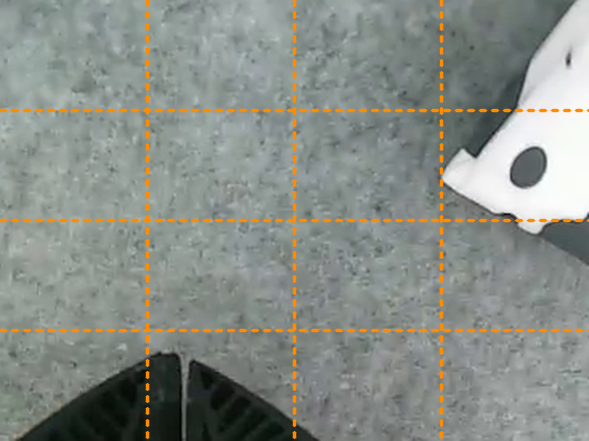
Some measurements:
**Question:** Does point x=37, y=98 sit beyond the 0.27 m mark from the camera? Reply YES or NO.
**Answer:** NO.

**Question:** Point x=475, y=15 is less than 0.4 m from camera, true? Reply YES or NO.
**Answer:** YES.

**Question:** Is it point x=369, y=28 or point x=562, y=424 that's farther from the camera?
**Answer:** Point x=562, y=424.

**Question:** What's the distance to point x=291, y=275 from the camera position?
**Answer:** Roughly 0.216 m.

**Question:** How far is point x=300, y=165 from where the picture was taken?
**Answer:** Roughly 0.206 m.

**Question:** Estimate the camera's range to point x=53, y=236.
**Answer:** Roughly 0.205 m.

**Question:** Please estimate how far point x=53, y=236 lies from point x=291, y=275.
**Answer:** Roughly 0.071 m.

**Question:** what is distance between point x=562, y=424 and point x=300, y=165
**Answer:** Roughly 0.124 m.

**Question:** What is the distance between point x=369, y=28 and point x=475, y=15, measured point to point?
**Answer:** Roughly 0.028 m.

